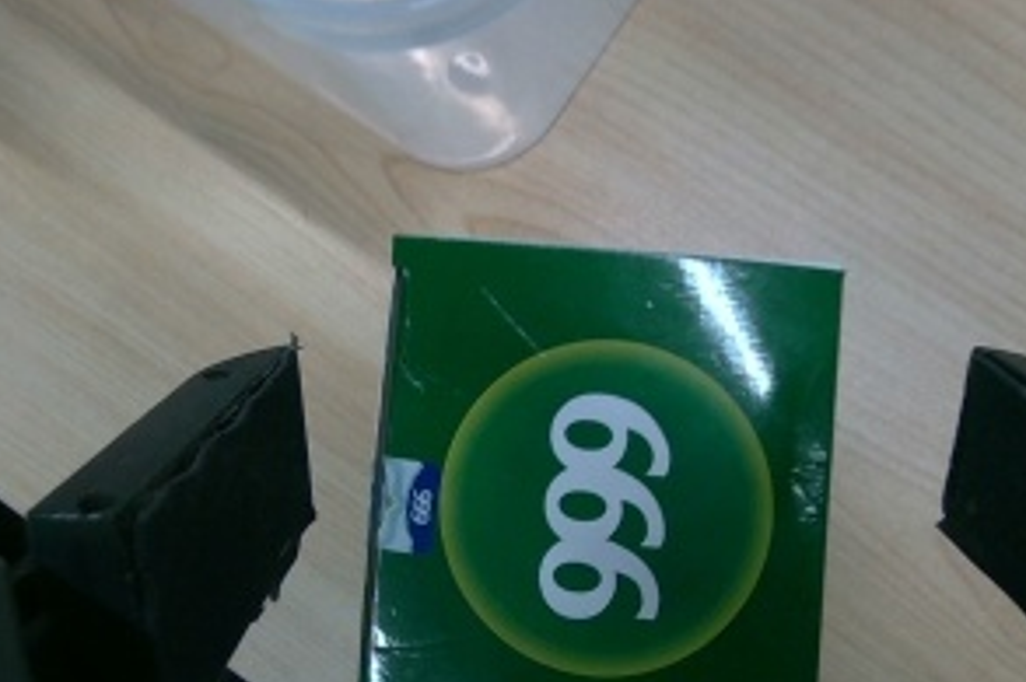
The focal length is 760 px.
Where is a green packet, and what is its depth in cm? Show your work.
Pixel: (600, 515)
Edge pixels: (377, 491), (825, 518)
Span in pixels = sqrt((825 - 377)^2 + (518 - 491)^2) = 449 px
Real span: about 7.3 cm
Depth = focal length * real span / span in pixels = 760 * 7.3 / 449 = 12.4 cm
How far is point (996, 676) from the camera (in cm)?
19.3
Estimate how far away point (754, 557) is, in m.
0.12
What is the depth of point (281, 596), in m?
0.20
